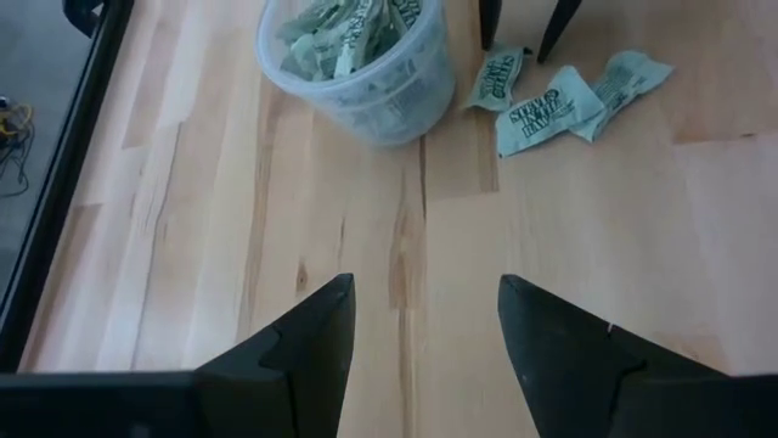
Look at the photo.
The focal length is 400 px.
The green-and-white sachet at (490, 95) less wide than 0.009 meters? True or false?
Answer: false
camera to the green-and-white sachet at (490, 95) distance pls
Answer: Around 23.8 centimeters.
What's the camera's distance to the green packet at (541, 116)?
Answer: Approximately 21.9 centimeters.
